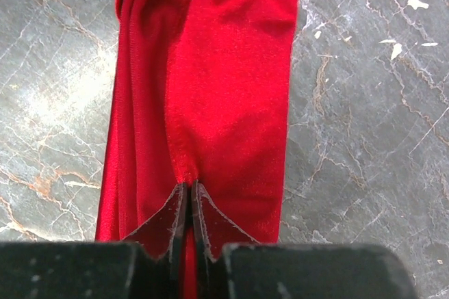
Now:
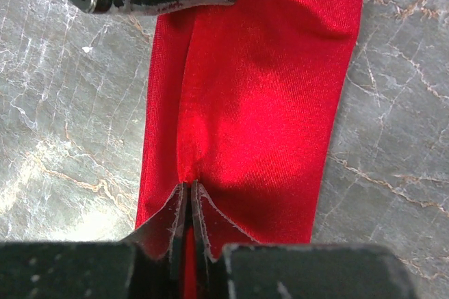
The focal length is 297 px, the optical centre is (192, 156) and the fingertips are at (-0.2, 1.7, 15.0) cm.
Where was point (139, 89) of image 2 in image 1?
[23, 53]
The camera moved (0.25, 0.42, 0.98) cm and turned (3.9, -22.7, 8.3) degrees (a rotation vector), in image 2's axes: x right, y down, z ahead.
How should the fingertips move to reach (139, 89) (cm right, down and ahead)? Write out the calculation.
Same point in image 1: (23, 53)
Lens distortion: small, but there's too little parallax to triangulate reliably
Depth by eye ≈ 16.4 cm
Right of the camera = (x - centre x) * depth / focal length = (139 - 192) * 16.4 / 297 = -2.9 cm
Down from the camera = (y - centre y) * depth / focal length = (89 - 156) * 16.4 / 297 = -3.7 cm
Offset = (right, down, depth) - fingertips = (-2.9, -3.7, 16.4) - (-0.2, 1.7, 15.0) = (-2.7, -5.4, 1.4) cm
Is that point where the fingertips would close? no
